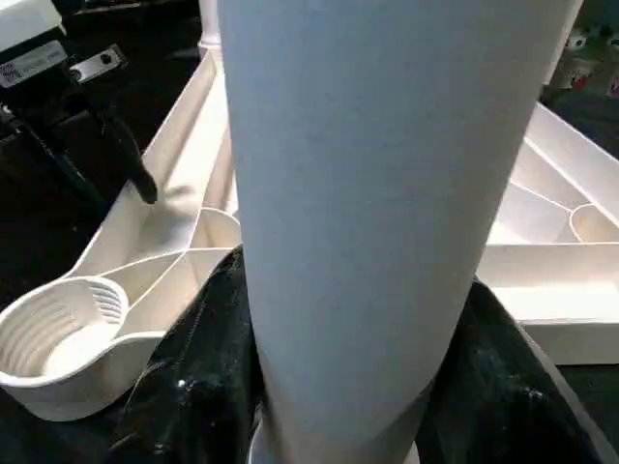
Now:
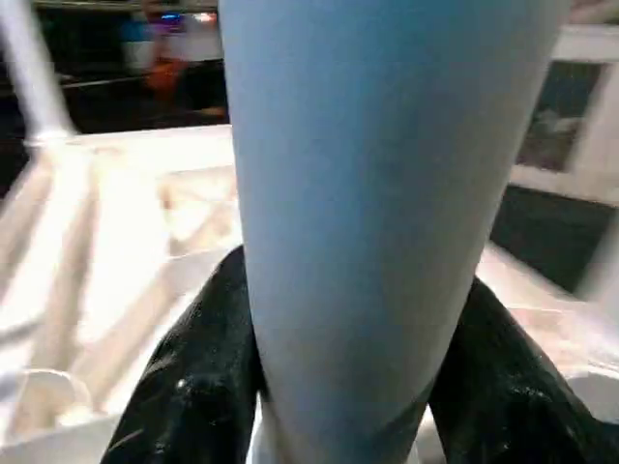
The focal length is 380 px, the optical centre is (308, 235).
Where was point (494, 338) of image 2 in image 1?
on the gripper
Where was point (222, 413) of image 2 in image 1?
on the gripper
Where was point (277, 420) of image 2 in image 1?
on the gripper
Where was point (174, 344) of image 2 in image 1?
on the gripper
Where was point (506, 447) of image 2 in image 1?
on the gripper
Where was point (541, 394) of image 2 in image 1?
on the gripper
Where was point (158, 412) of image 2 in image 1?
on the gripper
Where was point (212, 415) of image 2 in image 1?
on the gripper
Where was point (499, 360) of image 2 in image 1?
on the gripper
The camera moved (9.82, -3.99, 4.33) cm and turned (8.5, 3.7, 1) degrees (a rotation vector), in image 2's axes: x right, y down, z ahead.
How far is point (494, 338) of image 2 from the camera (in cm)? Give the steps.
In image 1: it moves with the camera, so can't triangulate
Estimated depth ≈ 6.7 cm
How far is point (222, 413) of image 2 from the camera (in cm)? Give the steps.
In image 1: it moves with the camera, so can't triangulate
Estimated depth ≈ 6.0 cm
